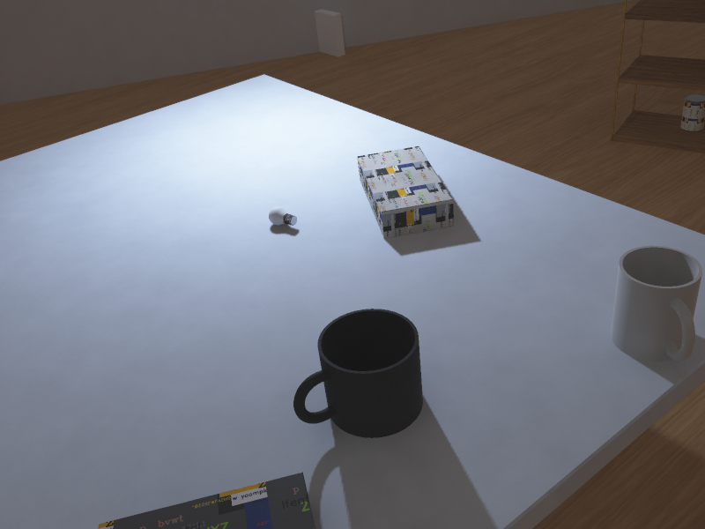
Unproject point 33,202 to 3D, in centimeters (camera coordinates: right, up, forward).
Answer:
(-50.5, 9.8, 112.3)

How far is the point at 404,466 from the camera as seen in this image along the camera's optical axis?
0.603 metres

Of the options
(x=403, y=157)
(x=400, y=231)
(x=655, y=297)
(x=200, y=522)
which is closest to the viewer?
(x=200, y=522)

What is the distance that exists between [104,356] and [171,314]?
0.297 ft

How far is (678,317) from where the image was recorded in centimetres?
65.0

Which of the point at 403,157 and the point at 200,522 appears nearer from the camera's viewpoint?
the point at 200,522

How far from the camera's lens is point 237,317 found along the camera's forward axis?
80.7 cm

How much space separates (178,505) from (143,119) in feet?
3.294

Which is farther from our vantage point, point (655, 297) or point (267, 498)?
point (655, 297)

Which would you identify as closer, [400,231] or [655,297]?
[655,297]

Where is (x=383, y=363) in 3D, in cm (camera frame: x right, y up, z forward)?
(3.1, -9.7, 69.9)

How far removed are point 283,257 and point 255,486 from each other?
39.5cm

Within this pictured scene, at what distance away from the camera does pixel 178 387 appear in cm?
71.8

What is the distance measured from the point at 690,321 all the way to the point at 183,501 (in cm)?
46.0

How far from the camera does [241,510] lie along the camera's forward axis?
1.761 feet

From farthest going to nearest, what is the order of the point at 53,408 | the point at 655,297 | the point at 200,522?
the point at 53,408
the point at 655,297
the point at 200,522

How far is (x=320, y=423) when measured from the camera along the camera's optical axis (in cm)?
65.6

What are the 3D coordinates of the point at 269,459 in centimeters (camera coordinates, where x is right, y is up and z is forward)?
(-7.3, -17.2, 62.5)

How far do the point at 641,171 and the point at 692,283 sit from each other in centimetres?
181.1

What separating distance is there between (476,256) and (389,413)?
30.4 centimetres

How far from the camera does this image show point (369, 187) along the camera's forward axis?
96.7 centimetres

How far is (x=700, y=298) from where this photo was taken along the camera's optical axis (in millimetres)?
750

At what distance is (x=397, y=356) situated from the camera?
2.247ft
